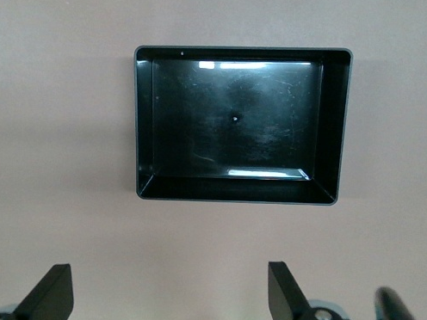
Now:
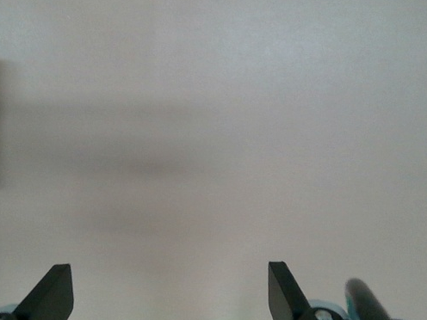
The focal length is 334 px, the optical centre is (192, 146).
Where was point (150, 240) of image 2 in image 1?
[152, 228]
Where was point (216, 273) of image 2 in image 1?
[220, 260]
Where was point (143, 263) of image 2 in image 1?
[145, 252]
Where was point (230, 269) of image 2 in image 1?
[234, 256]
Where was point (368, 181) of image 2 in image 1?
[371, 161]
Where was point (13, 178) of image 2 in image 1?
[13, 167]
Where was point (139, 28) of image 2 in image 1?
[138, 12]
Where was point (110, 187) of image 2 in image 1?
[111, 174]
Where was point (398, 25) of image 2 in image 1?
[395, 1]
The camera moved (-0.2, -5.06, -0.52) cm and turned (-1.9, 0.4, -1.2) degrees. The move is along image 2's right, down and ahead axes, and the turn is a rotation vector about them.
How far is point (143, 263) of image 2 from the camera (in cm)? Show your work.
Same point in image 1: (145, 252)
Lens distortion: small
Without the rotation = (145, 252) rotated by (1.9, -0.4, 1.2) degrees = (141, 239)
Parallax in y = 239 - 263 = -24 px
Pixels from centre = 239 - 146 = 93 px
Depth = (focal length * move down - pixels from centre * move ahead) / parallax = (334 * (-5.06) - 93 * (-0.52)) / (-24) = (-1690.04 - (-48.36)) / (-24) = -1641.68 / (-24) = 68.4 cm
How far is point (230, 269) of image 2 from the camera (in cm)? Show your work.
Same point in image 1: (234, 256)
Lens distortion: small
Without the rotation = (234, 256) rotated by (1.9, -0.4, 1.2) degrees = (229, 245)
Parallax in y = 245 - 269 = -24 px
Pixels from centre = 245 - 146 = 99 px
Depth = (focal length * move down - pixels from centre * move ahead) / parallax = (334 * (-5.06) - 99 * (-0.52)) / (-24) = (-1690.04 - (-51.48)) / (-24) = -1638.56 / (-24) = 68.3 cm
